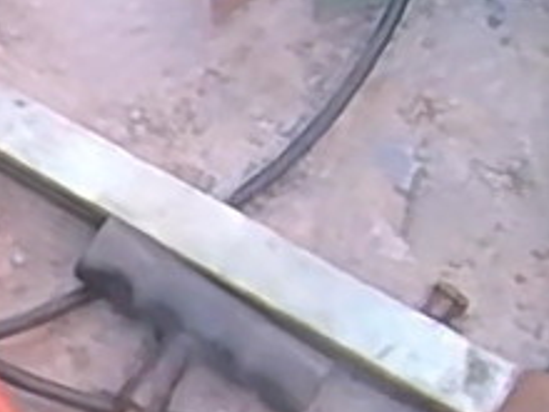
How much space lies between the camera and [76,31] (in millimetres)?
594

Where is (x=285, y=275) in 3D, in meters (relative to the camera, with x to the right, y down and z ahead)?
(0.004, 0.025, 0.514)

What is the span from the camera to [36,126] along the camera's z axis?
1.771ft

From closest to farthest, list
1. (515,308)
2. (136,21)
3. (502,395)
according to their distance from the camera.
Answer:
(502,395), (515,308), (136,21)

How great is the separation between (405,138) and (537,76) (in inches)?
2.46

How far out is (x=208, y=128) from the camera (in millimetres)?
573

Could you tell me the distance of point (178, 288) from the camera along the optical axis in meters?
0.51

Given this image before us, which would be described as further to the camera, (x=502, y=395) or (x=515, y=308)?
(x=515, y=308)

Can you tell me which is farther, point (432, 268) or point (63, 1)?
point (63, 1)

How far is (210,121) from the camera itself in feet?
1.89

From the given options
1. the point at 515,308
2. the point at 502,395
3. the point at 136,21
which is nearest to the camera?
the point at 502,395

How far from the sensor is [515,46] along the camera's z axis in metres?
0.61

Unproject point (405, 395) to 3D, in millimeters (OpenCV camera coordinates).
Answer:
(46, 67, 513)

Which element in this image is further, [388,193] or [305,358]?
[388,193]

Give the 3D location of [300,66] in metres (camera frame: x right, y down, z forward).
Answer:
(0.011, -0.058, 0.598)

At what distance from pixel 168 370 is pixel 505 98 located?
0.616ft

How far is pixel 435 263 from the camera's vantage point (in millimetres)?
549

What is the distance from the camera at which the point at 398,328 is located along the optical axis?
1.645 feet

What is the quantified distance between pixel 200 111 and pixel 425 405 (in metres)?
0.15

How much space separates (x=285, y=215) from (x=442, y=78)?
0.09 m

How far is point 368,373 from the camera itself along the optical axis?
513 mm

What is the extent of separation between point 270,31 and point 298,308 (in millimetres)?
145

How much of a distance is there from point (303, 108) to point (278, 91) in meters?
0.01
